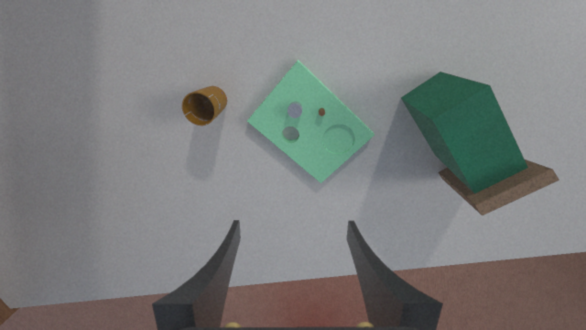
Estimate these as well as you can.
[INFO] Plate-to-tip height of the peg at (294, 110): 0.010 m
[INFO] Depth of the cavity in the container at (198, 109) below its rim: 0.043 m
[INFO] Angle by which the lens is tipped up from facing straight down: 26 deg
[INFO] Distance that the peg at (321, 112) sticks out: 0.007 m
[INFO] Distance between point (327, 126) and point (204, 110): 0.136 m
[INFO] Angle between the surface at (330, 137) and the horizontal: 0 deg
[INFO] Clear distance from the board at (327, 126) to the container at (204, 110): 0.027 m
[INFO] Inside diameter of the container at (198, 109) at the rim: 0.031 m
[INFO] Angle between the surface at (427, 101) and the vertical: 0 deg
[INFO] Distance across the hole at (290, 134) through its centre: 0.020 m
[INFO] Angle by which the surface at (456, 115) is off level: 0 deg
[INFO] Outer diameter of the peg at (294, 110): 0.015 m
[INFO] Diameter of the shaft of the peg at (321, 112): 0.007 m
